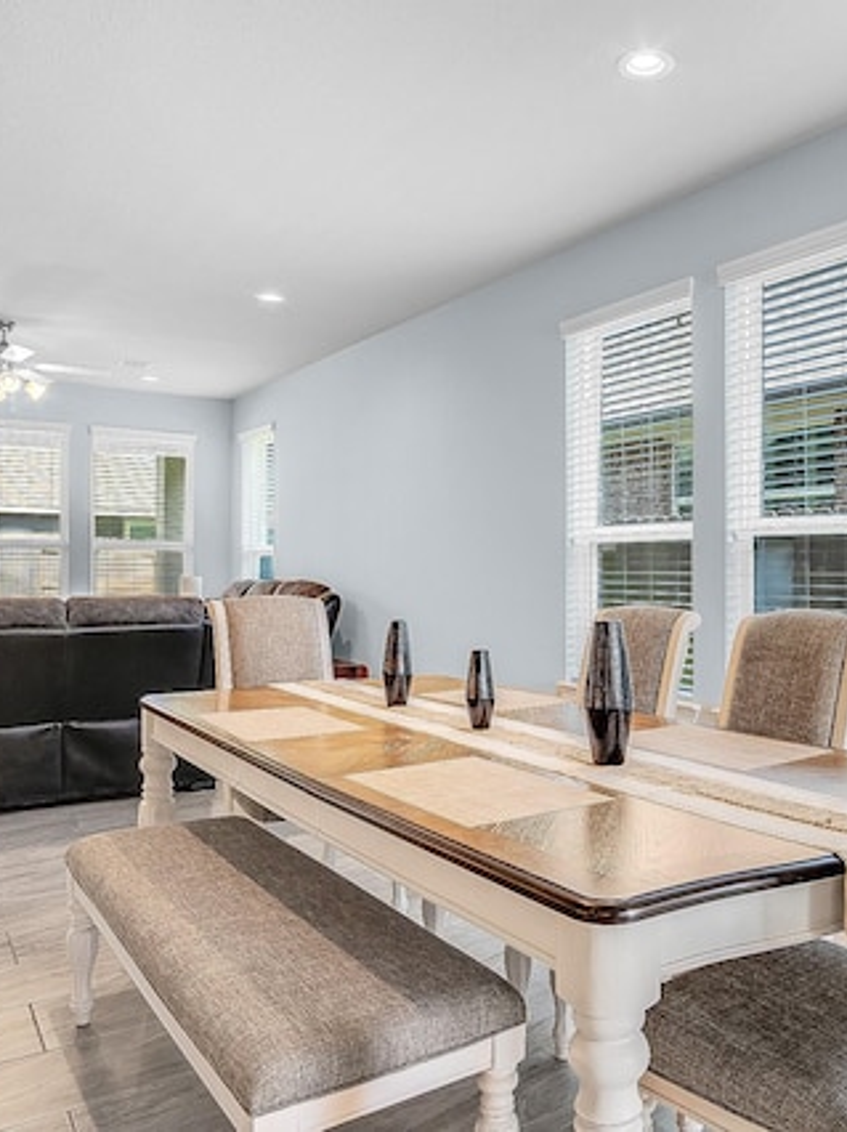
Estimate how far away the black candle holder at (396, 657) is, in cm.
236.9
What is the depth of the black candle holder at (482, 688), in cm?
204.3
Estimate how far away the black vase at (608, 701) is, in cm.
167.1
